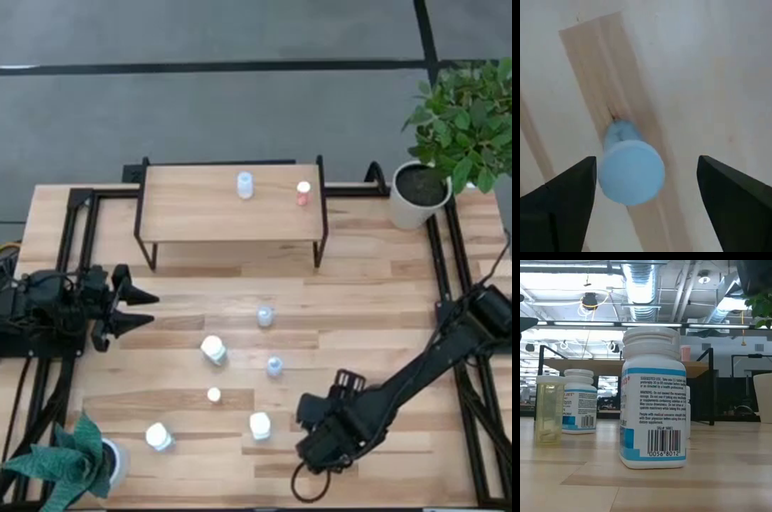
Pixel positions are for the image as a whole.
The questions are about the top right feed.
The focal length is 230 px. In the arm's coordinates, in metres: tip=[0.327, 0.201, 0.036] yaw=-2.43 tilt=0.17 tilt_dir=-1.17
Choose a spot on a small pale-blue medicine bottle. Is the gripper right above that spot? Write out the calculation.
Small pale-blue medicine bottle: pixel (631, 171)
Where the gripper would land: (648, 166)
Offset right in the image ~ -0.009 m
Offset up in the image ~ 0.005 m, after correcting for the viewing angle (in raw pixels, the point is below the landing spot)
Image right, in the arm's axes = (cos(yaw), sin(yaw)) = (cos(-2.43), sin(-2.43)) = (-0.757, -0.653)
Image up, in the arm's axes = (-sin(yaw), cos(yaw)) = (0.653, -0.757)
Move = offset right * image right + offset up * image up = -0.009 * (-0.757, -0.653) + 0.005 * (0.653, -0.757) = (0.010, 0.002) m
Goal = tip + move = (0.327, 0.201) + (0.010, 0.002) = (0.337, 0.203) m
Length of the move = sqrt(0.010**2 + 0.002**2) = 0.010 m
Lined up (within 0.02 m)? 0.010 < 0.02, so yes
